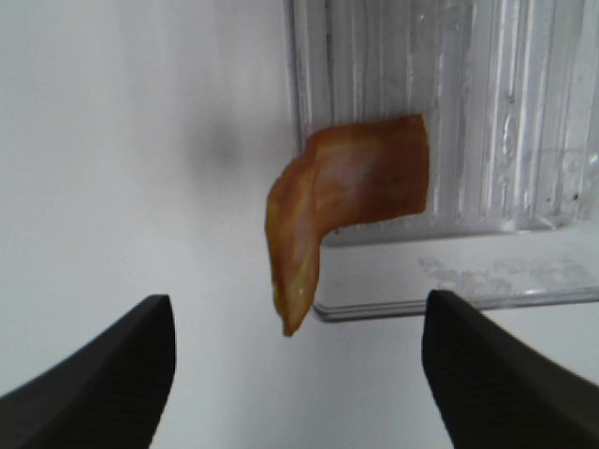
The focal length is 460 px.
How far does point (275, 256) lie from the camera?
0.383 ft

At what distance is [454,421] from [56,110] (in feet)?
0.59

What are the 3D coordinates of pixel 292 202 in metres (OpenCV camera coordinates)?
(-0.001, 0.000, 0.127)

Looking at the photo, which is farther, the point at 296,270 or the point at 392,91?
the point at 392,91

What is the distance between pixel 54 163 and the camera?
19.4 centimetres

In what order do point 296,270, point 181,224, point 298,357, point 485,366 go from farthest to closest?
point 298,357 > point 181,224 > point 296,270 > point 485,366

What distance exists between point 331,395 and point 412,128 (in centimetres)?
13.7

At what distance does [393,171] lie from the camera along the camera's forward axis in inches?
7.71

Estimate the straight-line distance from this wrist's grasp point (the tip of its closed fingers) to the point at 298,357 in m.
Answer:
0.11

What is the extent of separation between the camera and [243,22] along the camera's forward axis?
182 millimetres

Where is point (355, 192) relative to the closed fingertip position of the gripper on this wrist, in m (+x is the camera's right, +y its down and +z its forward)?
(0.025, -0.037, 0.077)

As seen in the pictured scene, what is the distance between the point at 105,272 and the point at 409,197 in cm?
13.9

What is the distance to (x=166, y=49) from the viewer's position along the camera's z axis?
183 mm

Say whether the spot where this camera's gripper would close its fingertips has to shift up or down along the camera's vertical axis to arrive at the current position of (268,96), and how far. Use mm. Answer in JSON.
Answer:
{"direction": "up", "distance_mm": 76}

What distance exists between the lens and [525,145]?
0.20 meters

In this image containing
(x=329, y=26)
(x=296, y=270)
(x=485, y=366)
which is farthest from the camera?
(x=329, y=26)

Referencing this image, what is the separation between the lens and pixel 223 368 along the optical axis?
8.88 inches

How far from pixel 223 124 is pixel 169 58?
0.03m

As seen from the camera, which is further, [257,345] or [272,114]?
[257,345]

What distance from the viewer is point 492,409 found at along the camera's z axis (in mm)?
85

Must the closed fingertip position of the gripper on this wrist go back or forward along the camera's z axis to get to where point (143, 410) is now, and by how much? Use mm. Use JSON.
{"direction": "back", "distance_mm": 22}

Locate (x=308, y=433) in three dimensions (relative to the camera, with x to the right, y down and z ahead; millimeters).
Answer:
(5, 118, 238)

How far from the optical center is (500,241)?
214 mm

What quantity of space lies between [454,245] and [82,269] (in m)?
0.17

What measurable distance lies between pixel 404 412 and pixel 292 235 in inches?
6.25

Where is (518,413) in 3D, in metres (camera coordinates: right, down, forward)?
(0.036, 0.034, 0.076)

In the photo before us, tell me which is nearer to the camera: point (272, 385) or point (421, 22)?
point (421, 22)
